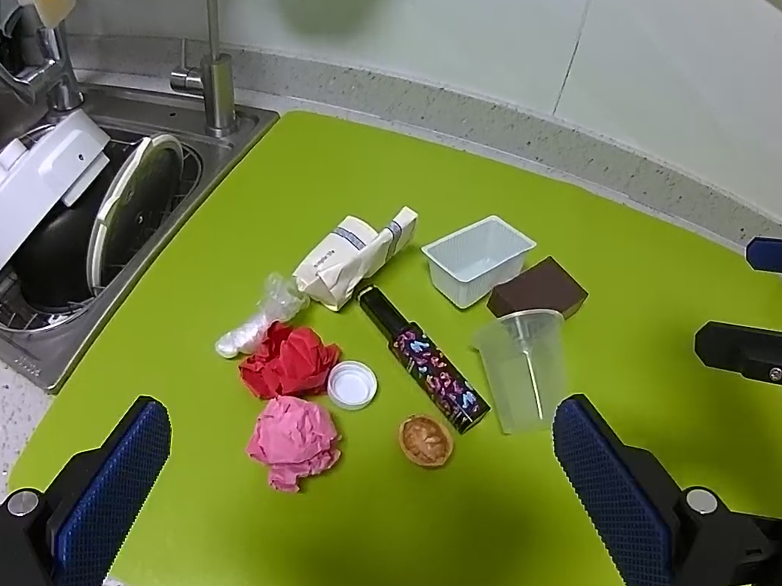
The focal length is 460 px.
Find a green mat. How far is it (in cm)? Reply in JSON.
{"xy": [432, 555], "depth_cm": 23.5}
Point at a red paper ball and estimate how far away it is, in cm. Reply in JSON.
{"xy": [288, 361], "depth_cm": 26.8}
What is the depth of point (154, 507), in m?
0.235
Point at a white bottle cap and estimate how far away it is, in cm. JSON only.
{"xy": [352, 385], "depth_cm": 30.3}
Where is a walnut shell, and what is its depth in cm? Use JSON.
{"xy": [425, 441], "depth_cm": 28.0}
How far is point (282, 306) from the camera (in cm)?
29.8
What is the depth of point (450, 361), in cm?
32.7
